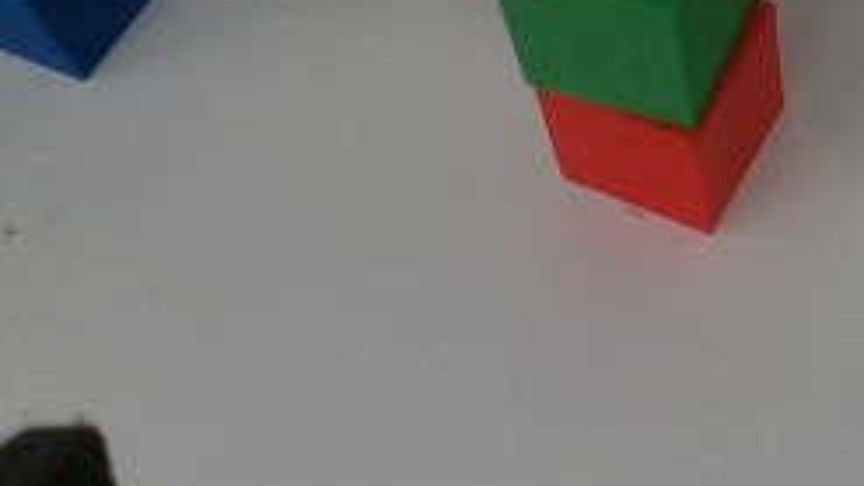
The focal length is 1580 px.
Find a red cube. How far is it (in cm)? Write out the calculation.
Position in the image: (659, 166)
Opposite edges: (577, 181), (780, 96)
Span in the image = √((780 − 577)² + (181 − 96)²) = 220 px
Actual span ≈ 6.2 cm
Distance = focal length × actual span / span in the image = 1580 × 6.2 / 220 = 44.5 cm
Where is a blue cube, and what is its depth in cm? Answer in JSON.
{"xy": [29, 5], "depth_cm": 46.8}
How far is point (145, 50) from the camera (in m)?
0.501
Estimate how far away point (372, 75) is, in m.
0.485
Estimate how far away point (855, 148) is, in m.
0.449
